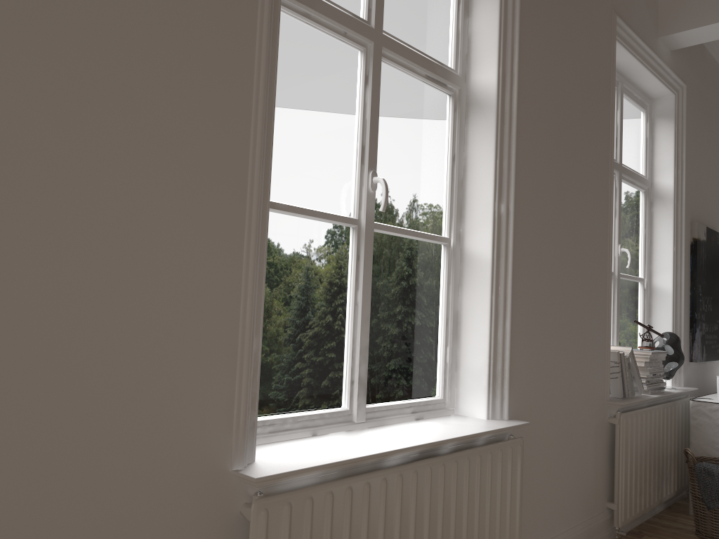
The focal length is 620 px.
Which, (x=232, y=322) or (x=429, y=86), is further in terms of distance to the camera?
(x=429, y=86)

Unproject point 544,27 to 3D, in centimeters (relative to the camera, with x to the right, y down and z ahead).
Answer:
(76, -100, 257)

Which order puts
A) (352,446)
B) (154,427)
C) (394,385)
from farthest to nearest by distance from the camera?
(394,385) > (352,446) > (154,427)

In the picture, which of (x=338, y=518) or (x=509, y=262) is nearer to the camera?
(x=338, y=518)

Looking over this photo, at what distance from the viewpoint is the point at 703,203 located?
170 inches

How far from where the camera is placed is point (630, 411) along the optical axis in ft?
9.95

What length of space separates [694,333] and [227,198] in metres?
3.62

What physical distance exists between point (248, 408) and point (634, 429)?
2.31 meters

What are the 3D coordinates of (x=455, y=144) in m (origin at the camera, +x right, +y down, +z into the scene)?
(0.37, -0.48, 2.41)

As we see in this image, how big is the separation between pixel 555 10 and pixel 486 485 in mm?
1959

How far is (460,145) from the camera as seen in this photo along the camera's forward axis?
7.94ft

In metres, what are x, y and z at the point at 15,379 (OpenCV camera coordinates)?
(-0.60, 0.19, 1.08)

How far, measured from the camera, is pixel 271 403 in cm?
176

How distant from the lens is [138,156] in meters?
1.25

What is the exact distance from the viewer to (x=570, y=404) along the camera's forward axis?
2.71 m

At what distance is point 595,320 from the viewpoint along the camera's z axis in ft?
9.59

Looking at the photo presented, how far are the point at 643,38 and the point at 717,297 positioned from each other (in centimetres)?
199

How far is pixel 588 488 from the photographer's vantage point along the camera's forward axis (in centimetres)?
283

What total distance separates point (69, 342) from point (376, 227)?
113 centimetres

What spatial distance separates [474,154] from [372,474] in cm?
131

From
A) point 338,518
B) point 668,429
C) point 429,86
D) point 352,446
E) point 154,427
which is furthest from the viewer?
point 668,429

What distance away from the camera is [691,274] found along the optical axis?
4042 mm

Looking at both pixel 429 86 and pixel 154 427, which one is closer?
pixel 154 427
